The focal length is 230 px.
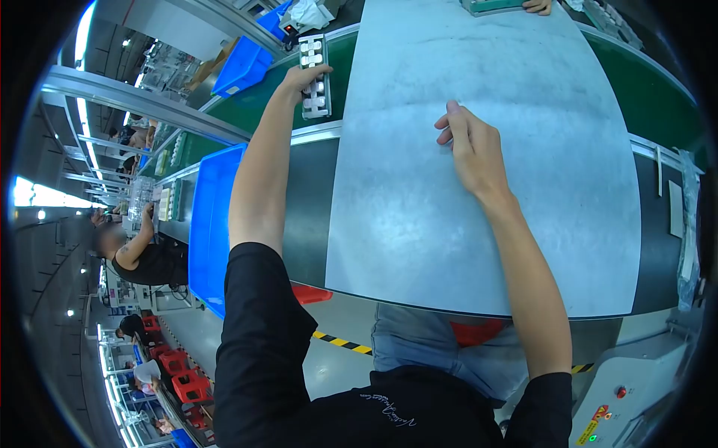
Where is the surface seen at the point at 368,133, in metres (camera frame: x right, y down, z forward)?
(0.004, -0.156, 0.373)

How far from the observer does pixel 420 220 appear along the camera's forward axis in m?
0.326

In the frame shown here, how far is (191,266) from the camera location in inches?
22.19

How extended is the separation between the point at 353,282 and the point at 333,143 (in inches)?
11.13

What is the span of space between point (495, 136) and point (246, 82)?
781mm

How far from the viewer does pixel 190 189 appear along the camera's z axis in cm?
82.9

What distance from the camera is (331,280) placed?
0.382m

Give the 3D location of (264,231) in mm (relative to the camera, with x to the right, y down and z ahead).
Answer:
(-114, 8, 240)

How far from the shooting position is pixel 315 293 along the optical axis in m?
1.278

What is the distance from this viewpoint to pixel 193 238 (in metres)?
0.566

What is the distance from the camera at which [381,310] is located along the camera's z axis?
21.24 inches

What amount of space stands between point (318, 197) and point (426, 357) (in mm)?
421

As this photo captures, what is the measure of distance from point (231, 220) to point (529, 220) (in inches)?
15.04

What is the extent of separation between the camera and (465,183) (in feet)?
0.818

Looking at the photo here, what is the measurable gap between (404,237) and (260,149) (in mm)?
238

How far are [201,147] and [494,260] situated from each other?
1594mm

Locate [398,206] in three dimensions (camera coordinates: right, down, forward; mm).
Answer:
(47, -27, 343)

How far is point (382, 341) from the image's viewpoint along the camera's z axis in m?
0.506
